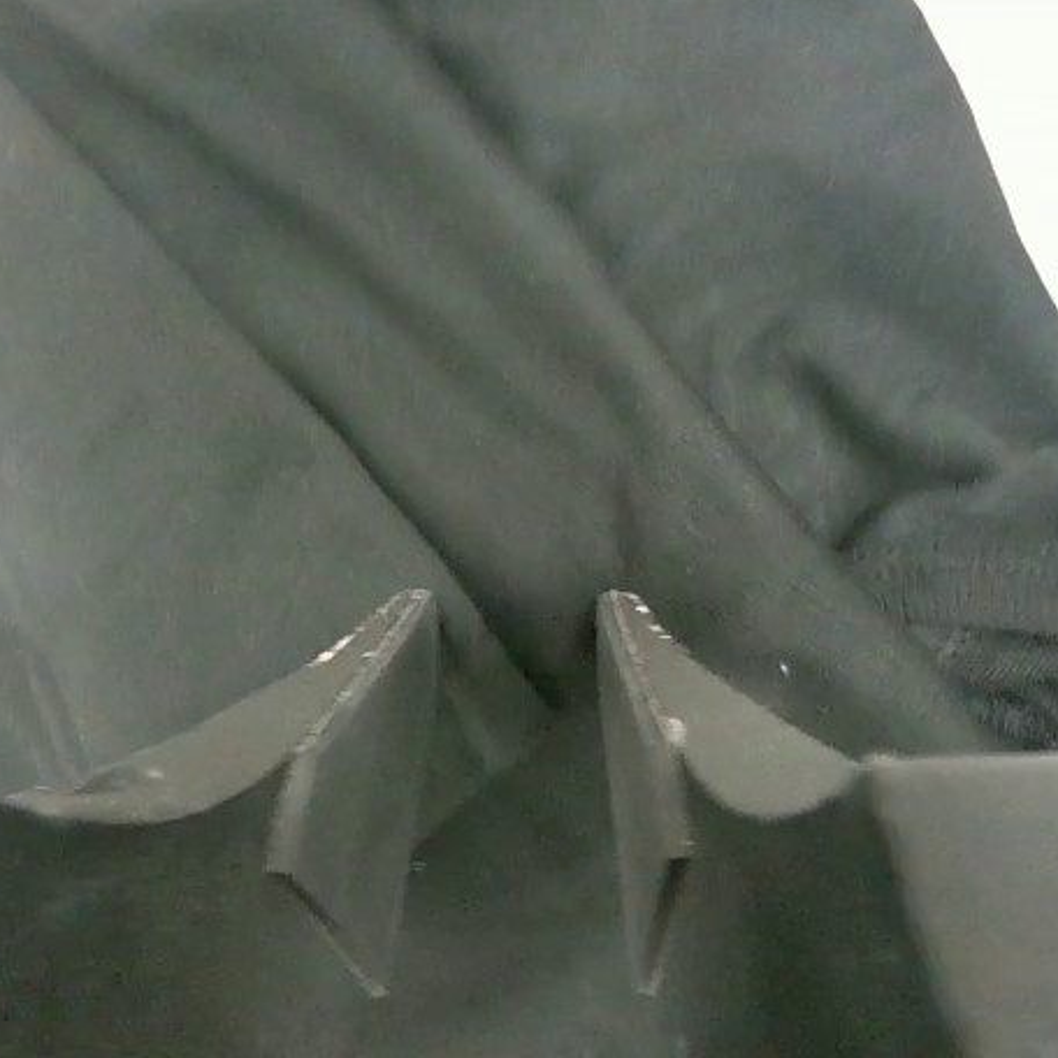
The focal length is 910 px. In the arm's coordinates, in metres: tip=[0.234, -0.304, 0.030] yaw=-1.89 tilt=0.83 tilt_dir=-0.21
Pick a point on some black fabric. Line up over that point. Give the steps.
Black fabric: at (270, 286)
Going straight down, the gripper lands at: (515, 610)
Gap right in the picture ≈ -0.043 m
Gap up in the picture ≈ 0.056 m
Picture right, in the arm's axes = (cos(yaw), sin(yaw)) = (cos(-1.89), sin(-1.89)) = (-0.314, -0.949)
Picture up, in the arm's axes = (-sin(yaw), cos(yaw)) = (0.949, -0.314)
Move = gap right × picture right + gap up × picture up = -0.043 × (-0.314, -0.949) + 0.056 × (0.949, -0.314) = (0.067, 0.023) m
New position = tip + move = (0.234, -0.304) + (0.067, 0.023) = (0.301, -0.281) m
Length of the move = √(0.067² + 0.023²) = 0.071 m
Already lined up (within 0.02 m)? 0.071 ≥ 0.02, so no
